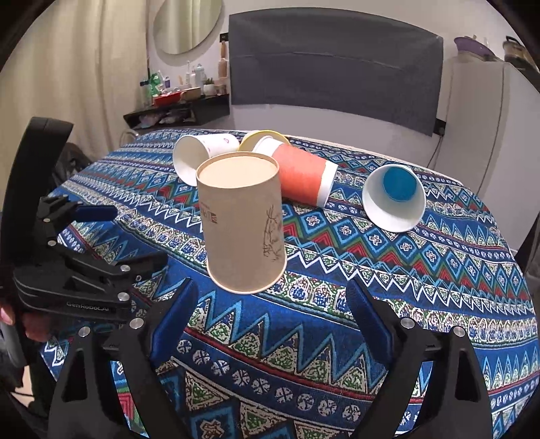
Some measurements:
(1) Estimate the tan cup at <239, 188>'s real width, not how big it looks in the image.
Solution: 2 inches
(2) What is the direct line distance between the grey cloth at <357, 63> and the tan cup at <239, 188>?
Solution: 42 inches
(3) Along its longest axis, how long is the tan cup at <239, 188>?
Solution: 4 inches
